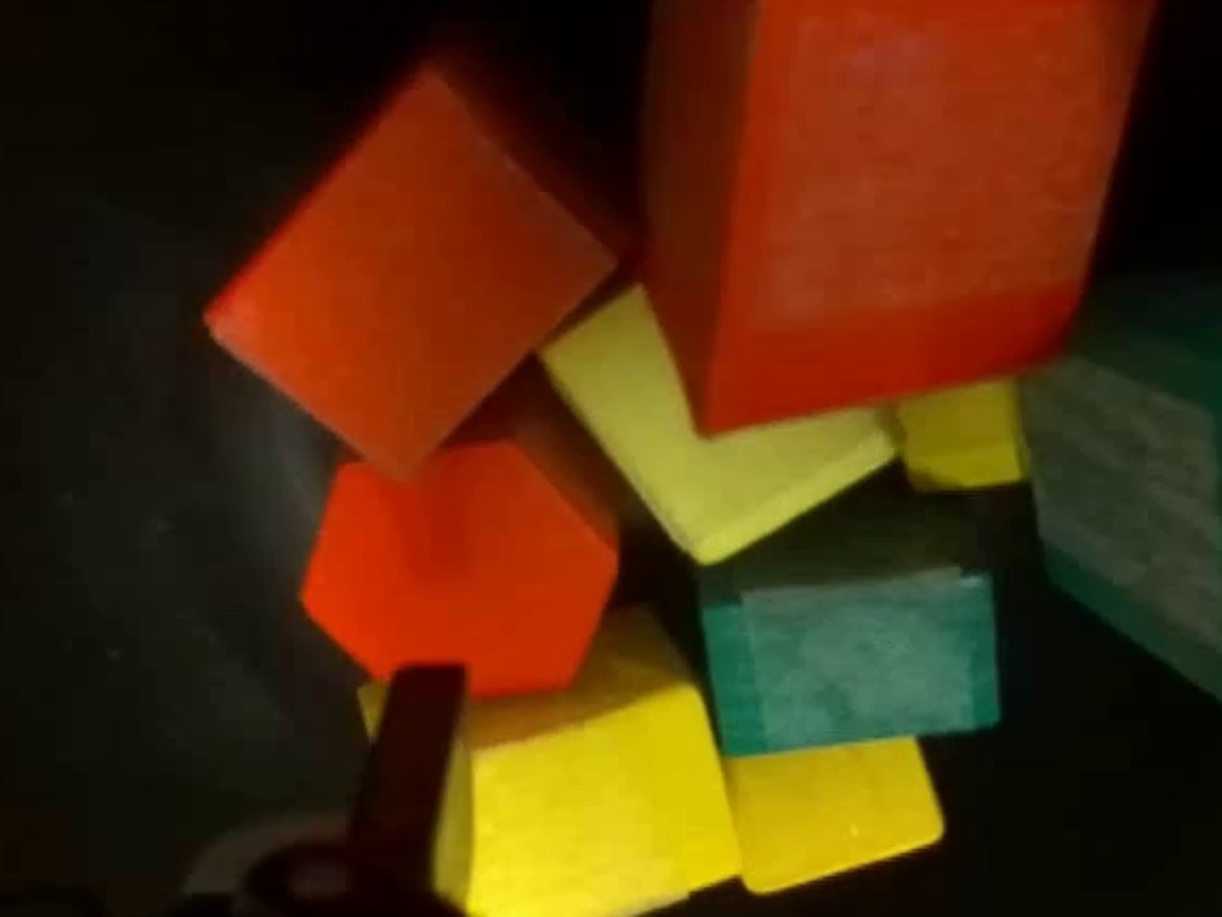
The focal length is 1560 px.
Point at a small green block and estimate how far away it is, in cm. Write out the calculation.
Location: (864, 657)
Edge pixels: (700, 629), (995, 595)
Span in pixels = √((995 - 700)² + (629 - 595)²) = 297 px
Physical span ≈ 3.5 cm
Distance = focal length × physical span / span in pixels = 1560 × 3.5 / 297 = 18.4 cm
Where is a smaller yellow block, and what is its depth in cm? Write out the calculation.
Location: (839, 815)
Edge pixels: (735, 828), (935, 795)
Span in pixels = √((935 - 735)² + (828 - 795)²) = 203 px
Physical span ≈ 2.6 cm
Distance = focal length × physical span / span in pixels = 1560 × 2.6 / 203 = 20.0 cm
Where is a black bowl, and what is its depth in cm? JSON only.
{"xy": [22, 521], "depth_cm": 18.1}
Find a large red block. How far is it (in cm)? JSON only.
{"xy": [928, 161], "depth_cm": 13.7}
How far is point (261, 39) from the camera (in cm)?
17.4
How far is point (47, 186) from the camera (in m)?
0.165
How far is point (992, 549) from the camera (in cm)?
19.9
